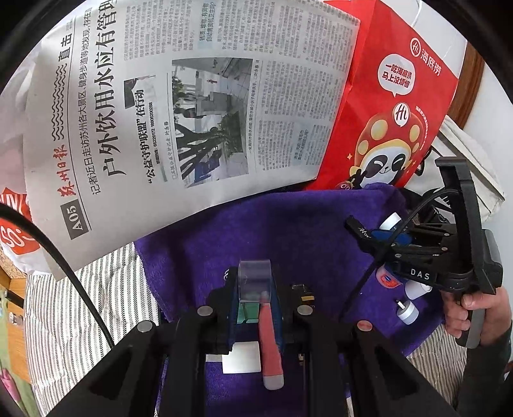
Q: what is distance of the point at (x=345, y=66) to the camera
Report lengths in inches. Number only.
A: 4.8
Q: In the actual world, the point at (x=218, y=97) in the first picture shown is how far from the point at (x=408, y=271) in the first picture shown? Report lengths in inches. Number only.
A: 9.0
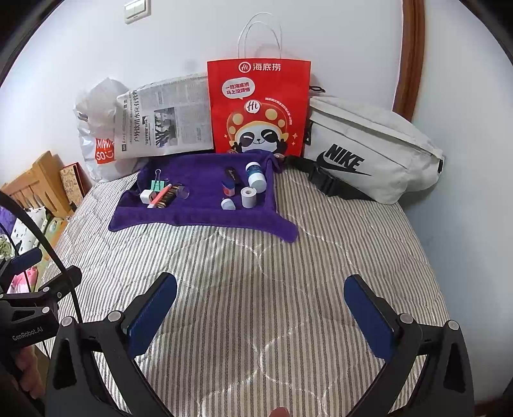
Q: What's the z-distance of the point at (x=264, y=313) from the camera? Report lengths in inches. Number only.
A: 9.7
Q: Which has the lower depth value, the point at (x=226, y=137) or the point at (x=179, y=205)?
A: point at (x=179, y=205)
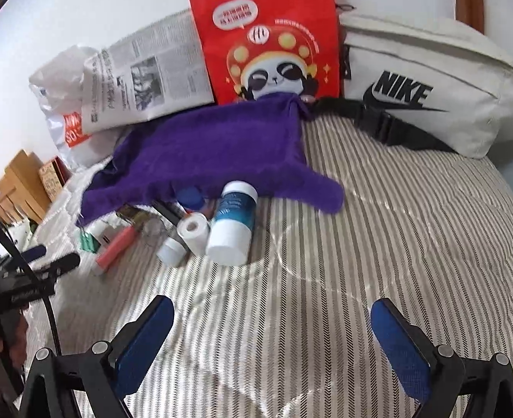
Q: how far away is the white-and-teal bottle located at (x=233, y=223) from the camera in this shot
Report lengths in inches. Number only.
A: 7.7
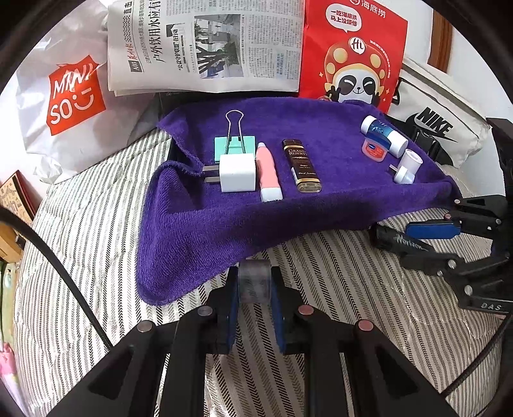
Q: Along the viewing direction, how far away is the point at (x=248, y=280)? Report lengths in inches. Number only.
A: 4.3
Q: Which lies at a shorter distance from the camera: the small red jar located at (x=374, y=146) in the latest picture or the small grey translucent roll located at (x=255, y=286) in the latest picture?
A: small grey translucent roll
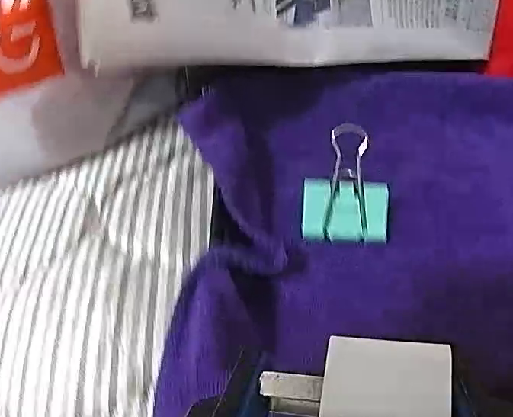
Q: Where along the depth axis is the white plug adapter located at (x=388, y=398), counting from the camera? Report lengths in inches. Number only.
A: 3.5
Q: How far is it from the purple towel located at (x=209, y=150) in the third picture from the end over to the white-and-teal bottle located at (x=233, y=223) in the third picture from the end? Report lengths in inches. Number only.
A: 7.6
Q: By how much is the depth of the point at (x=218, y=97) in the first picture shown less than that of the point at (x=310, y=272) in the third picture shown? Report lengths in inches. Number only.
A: 2.3
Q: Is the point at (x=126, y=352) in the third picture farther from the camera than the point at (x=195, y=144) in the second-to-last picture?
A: no
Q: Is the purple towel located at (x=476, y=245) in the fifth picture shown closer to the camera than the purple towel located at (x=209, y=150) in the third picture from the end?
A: yes
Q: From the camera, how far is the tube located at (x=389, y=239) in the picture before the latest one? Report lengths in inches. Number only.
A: 5.1
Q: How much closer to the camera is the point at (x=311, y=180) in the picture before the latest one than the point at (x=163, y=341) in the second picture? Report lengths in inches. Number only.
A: 1.7
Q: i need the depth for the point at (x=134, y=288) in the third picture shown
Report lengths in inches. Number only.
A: 8.1
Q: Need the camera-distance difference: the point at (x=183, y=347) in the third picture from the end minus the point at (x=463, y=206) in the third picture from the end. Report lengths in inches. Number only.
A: -1.3
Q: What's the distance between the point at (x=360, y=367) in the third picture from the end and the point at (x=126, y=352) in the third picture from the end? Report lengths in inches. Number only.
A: 5.7
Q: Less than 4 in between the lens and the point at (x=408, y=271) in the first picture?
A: no
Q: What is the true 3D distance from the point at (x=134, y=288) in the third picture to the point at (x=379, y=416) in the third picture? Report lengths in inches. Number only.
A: 9.5
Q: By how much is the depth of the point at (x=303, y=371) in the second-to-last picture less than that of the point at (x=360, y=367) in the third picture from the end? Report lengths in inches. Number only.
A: 1.3
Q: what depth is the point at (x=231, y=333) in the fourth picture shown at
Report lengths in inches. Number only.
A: 2.9
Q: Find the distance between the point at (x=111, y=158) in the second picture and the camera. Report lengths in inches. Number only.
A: 15.8
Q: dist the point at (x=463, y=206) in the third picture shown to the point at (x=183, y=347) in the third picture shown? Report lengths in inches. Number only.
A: 12.5
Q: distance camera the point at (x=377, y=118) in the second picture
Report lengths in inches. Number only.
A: 12.3
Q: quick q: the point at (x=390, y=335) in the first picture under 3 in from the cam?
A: no
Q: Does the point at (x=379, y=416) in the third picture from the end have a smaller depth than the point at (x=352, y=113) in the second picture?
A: yes
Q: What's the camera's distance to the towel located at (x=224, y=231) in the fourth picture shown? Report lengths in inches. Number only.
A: 4.4
